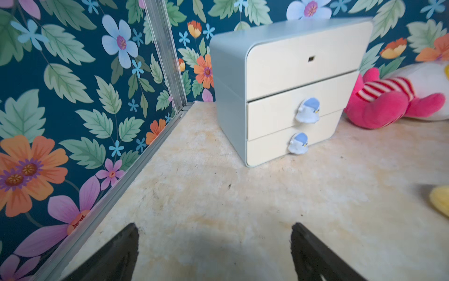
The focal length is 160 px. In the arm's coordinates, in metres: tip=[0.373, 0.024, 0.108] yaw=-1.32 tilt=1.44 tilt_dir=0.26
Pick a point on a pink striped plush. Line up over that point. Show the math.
Pink striped plush: pixel (394, 102)
Going straight down, the gripper lands: below the picture
Offset right in the picture ≈ 0.264 m
Offset up in the picture ≈ 0.176 m
Picture right, in the arm's axes = (cos(yaw), sin(yaw)) = (cos(-1.32), sin(-1.32)) = (0.248, -0.969)
Picture up, in the arm's axes = (-sin(yaw), cos(yaw)) = (0.969, 0.248)
Move = offset right · picture right + offset up · picture up = 0.264 · (0.248, -0.969) + 0.176 · (0.969, 0.248) = (0.236, -0.212) m
Goal = tip + move = (0.373, 0.024) + (0.236, -0.212) = (0.609, -0.188) m
Distance to move = √(0.236² + (-0.212)²) = 0.317 m
Lined up before moving (within 0.02 m)? 0.317 ≥ 0.02, so no
